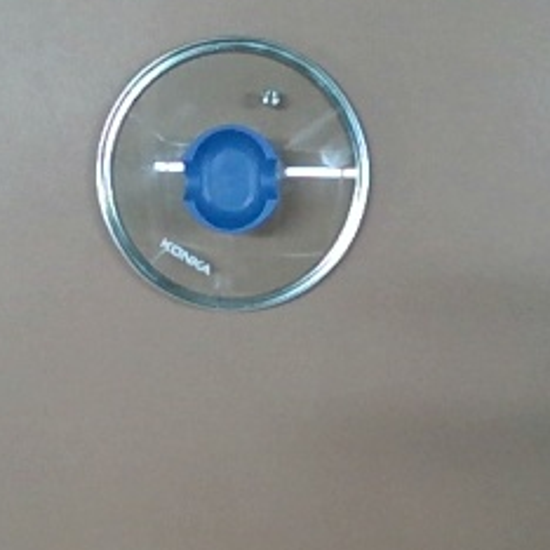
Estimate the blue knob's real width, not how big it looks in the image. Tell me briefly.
Just about 5.5 cm.
